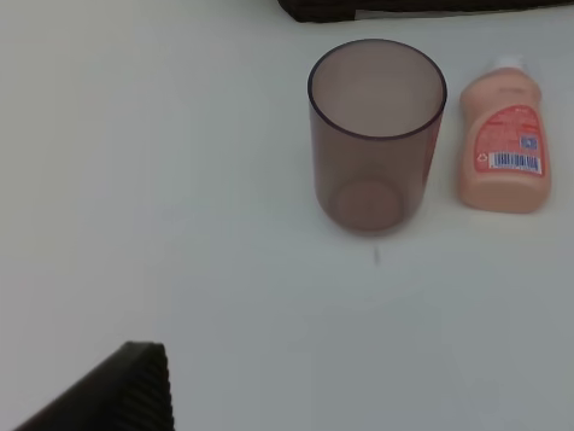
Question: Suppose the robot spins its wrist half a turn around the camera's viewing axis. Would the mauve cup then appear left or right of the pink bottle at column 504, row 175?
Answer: right

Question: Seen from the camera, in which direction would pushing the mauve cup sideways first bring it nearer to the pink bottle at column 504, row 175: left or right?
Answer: right

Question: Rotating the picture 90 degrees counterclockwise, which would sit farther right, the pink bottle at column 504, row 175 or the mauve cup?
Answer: the pink bottle

